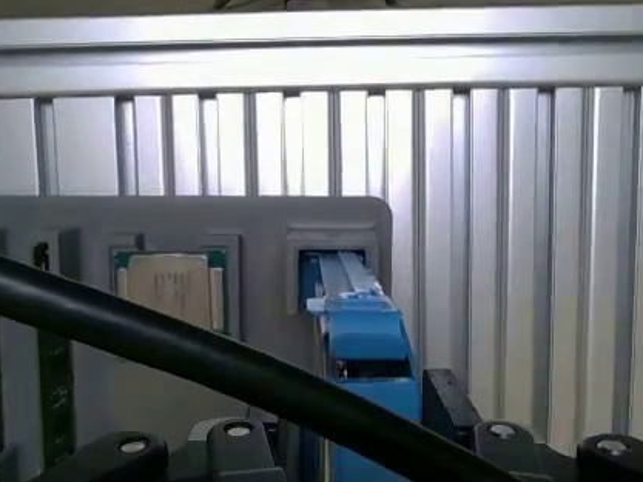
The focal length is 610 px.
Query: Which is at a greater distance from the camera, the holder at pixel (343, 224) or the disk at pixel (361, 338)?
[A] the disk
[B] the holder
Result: [B] the holder
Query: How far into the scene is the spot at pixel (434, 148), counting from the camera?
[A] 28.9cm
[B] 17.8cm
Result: [A] 28.9cm
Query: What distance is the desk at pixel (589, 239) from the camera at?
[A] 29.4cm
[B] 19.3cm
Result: [A] 29.4cm
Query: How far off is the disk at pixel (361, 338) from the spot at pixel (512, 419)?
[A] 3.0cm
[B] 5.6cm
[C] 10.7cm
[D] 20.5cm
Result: [D] 20.5cm
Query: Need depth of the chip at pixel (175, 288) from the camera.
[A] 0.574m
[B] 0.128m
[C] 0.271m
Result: [C] 0.271m
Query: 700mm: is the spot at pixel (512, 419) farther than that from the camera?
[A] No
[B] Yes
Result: [A] No
